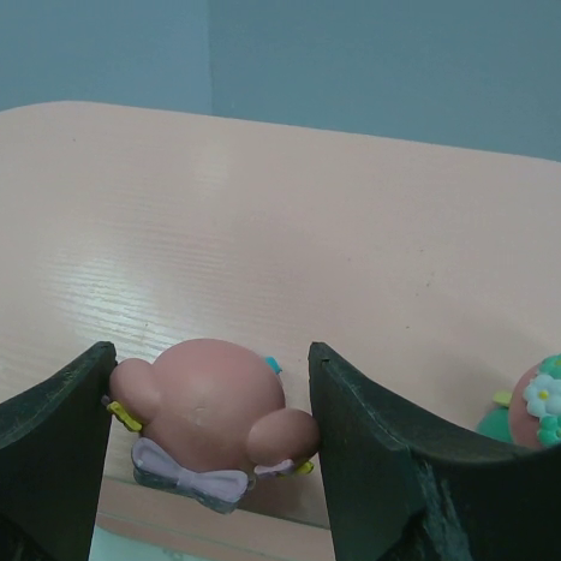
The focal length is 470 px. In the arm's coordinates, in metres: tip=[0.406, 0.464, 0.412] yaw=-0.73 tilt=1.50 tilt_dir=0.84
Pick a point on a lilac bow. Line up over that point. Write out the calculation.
Lilac bow: pixel (225, 485)
Where the gripper would land: (213, 353)
Error right in the picture ≈ 0.003 m
Error up in the picture ≈ -0.043 m
Picture right, in the arm's axes = (cos(yaw), sin(yaw)) = (cos(-0.73), sin(-0.73)) = (0.745, -0.667)
Picture up, in the arm's axes = (-sin(yaw), cos(yaw)) = (0.667, 0.745)
Move = error right × picture right + error up × picture up = 0.003 × (0.745, -0.667) + (-0.043) × (0.667, 0.745) = (-0.026, -0.034) m
New position = tip + move = (0.406, 0.464) + (-0.026, -0.034) = (0.380, 0.430) m
Distance to move = √((-0.026)² + (-0.034)²) = 0.043 m
Already lined up (within 0.02 m)? 0.043 ≥ 0.02, so no
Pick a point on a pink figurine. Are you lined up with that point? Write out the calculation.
Pink figurine: pixel (207, 411)
Where the gripper would land: (213, 353)
Error right in the picture ≈ -0.001 m
Error up in the picture ≈ -0.026 m
Picture right, in the arm's axes = (cos(yaw), sin(yaw)) = (cos(-0.73), sin(-0.73)) = (0.745, -0.667)
Picture up, in the arm's axes = (-sin(yaw), cos(yaw)) = (0.667, 0.745)
Move = error right × picture right + error up × picture up = -0.001 × (0.745, -0.667) + (-0.026) × (0.667, 0.745) = (-0.018, -0.019) m
New position = tip + move = (0.406, 0.464) + (-0.018, -0.019) = (0.388, 0.445) m
Distance to move = √((-0.018)² + (-0.019)²) = 0.026 m
Lined up (within 0.02 m)? 0.026 ≥ 0.02, so no
